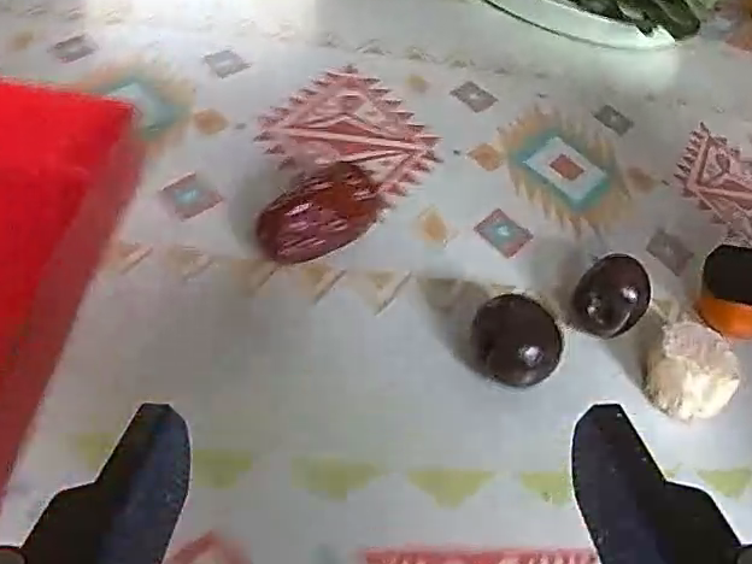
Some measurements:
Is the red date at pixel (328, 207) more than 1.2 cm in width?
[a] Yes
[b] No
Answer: a
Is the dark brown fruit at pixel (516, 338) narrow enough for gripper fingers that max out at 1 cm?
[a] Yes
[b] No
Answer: b
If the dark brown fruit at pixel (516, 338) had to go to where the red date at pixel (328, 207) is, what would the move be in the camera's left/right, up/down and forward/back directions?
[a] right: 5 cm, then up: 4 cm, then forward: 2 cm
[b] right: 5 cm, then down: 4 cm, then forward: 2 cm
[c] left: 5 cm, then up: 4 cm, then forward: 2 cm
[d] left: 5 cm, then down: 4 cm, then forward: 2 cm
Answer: c
